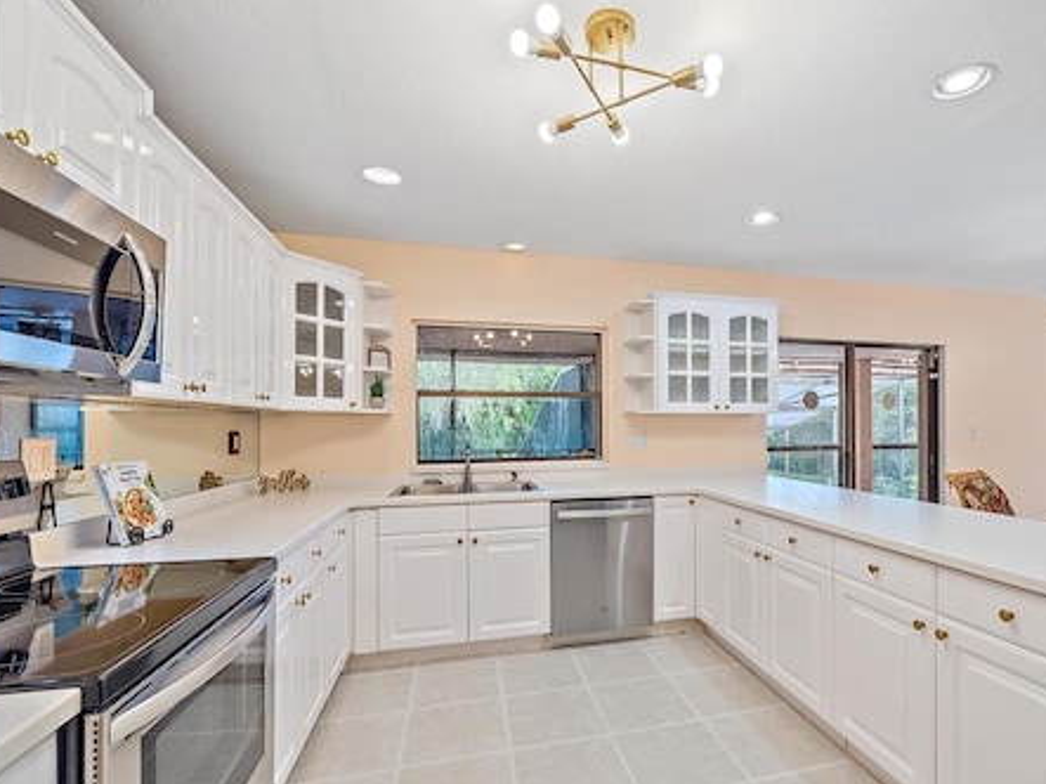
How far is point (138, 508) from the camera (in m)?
1.835
